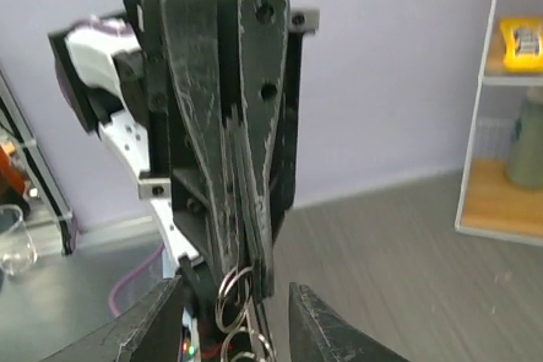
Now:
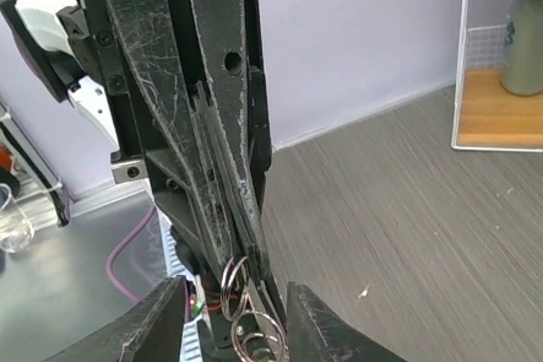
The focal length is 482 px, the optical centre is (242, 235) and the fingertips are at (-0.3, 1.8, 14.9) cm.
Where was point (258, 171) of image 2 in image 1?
[277, 207]
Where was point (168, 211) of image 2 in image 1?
[184, 230]
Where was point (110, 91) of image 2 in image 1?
[151, 107]
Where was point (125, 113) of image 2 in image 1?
[160, 132]
